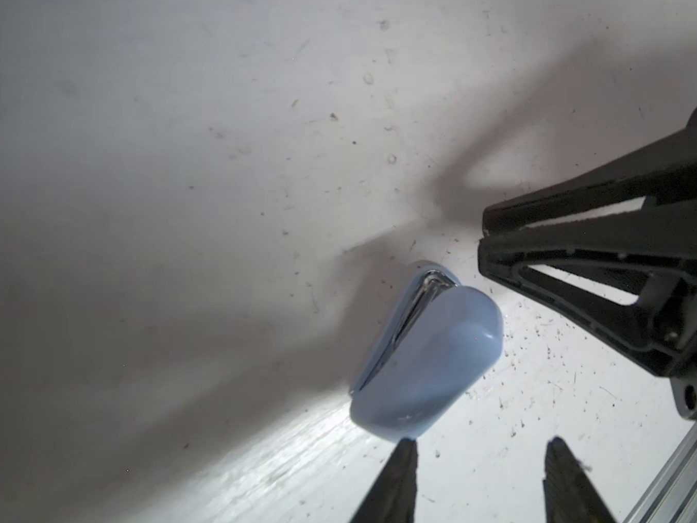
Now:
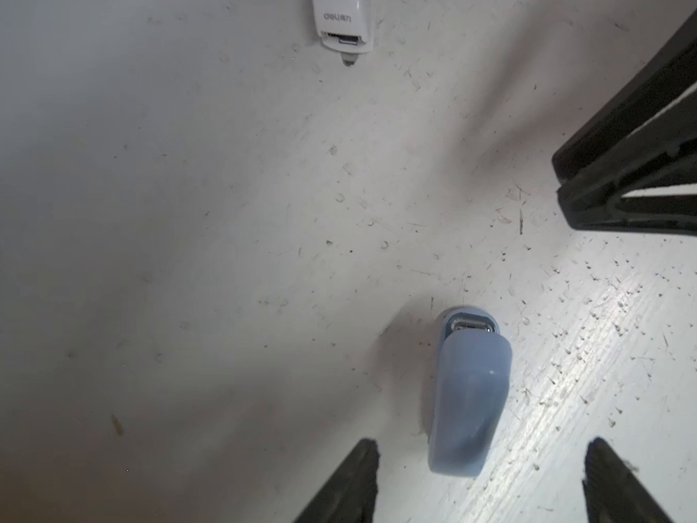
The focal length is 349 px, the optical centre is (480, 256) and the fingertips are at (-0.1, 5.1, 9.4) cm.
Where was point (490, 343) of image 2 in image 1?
[490, 309]
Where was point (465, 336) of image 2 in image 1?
[472, 294]
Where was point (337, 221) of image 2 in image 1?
[353, 101]
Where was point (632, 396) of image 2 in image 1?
[536, 415]
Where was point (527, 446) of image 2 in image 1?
[438, 430]
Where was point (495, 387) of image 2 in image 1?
[486, 354]
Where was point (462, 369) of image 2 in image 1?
[466, 324]
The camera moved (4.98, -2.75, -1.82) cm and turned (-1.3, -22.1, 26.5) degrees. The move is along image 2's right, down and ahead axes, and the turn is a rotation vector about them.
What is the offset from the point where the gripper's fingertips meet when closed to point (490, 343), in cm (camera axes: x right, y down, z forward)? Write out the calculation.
Same point in image 1: (490, 309)
Lens distortion: small
With the camera's turn undone = (490, 309) rotated by (1.3, 22.1, -26.5) degrees = (652, 262)
Disparity in x = 652 - 490 = 162 px
Pixels from centre = 652 - 480 = 172 px
Depth = (focal length * move right - pixels from centre * move ahead) / disparity = (349 * 4.98 - 172 * (-1.82)) / 162 = (1738.02 - (-313.04)) / 162 = 2051.06 / 162 = 12.7 cm
Right of the camera ≈ 0.4 cm
Down from the camera ≈ 3.0 cm
Offset = (right, down, depth) - fingertips = (0.4, 3.0, 12.7) - (-0.1, 5.1, 9.4) = (0.5, -2.1, 3.3) cm
Is that point where the fingertips would close? no
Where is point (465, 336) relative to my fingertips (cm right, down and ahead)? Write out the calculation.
Same point in image 1: (472, 294)
Lens distortion: small
With the camera's turn undone = (472, 294) rotated by (1.3, 22.1, -26.5) degrees = (625, 256)
Disparity in x = 625 - 465 = 160 px
Pixels from centre = 625 - 480 = 145 px
Depth = (focal length * move right - pixels from centre * move ahead) / disparity = (349 * 4.98 - 145 * (-1.82)) / 160 = (1738.02 - (-263.9)) / 160 = 2001.92 / 160 = 12.5 cm
Right of the camera ≈ -0.5 cm
Down from the camera ≈ 2.7 cm
Offset = (right, down, depth) - fingertips = (-0.5, 2.7, 12.5) - (-0.1, 5.1, 9.4) = (-0.4, -2.4, 3.1) cm
Is that point where the fingertips would close? no
